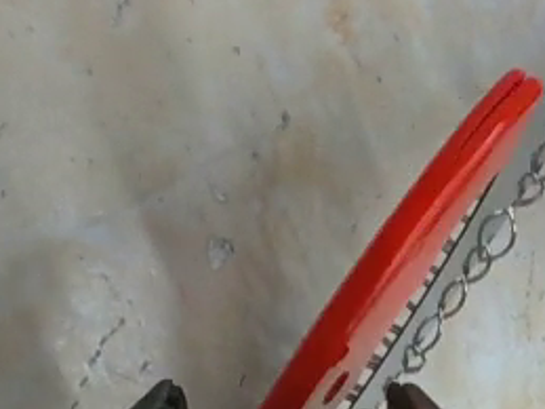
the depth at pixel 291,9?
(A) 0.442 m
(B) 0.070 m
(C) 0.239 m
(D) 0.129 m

C

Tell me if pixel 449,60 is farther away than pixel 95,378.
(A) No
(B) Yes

B

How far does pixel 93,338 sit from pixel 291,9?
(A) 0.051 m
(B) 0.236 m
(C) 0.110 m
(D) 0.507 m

C

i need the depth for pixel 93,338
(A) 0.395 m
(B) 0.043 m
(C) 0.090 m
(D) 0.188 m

D

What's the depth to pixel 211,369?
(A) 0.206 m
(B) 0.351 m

A

